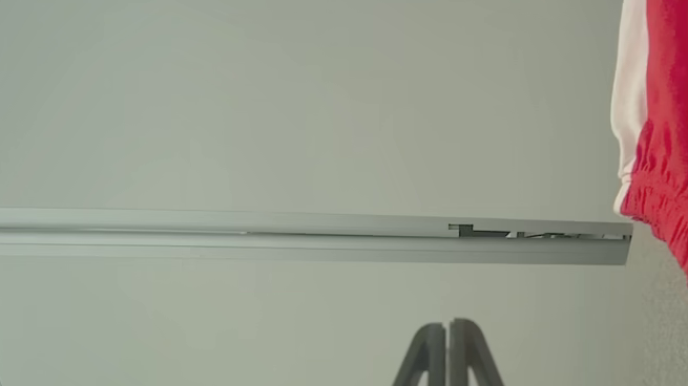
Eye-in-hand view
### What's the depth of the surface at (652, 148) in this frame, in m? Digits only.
0.19

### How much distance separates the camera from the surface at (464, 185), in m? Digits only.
0.71

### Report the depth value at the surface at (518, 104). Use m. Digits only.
0.67

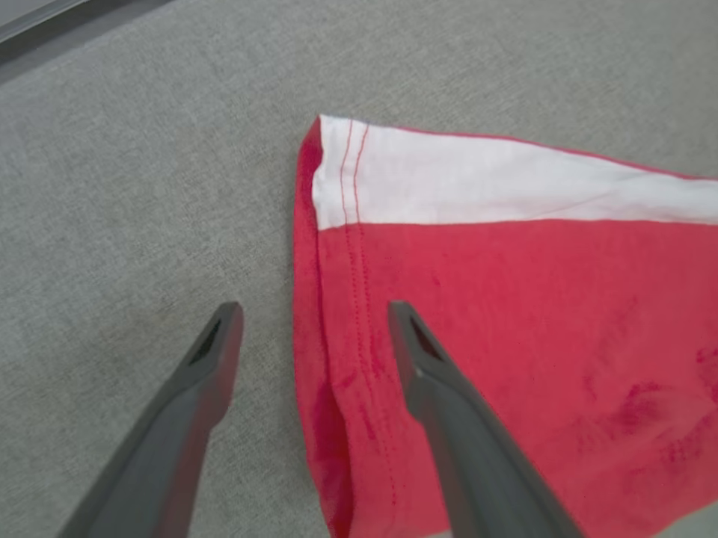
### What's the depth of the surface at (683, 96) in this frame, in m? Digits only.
0.25

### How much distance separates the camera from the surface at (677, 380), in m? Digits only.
0.19

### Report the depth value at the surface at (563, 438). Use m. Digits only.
0.16

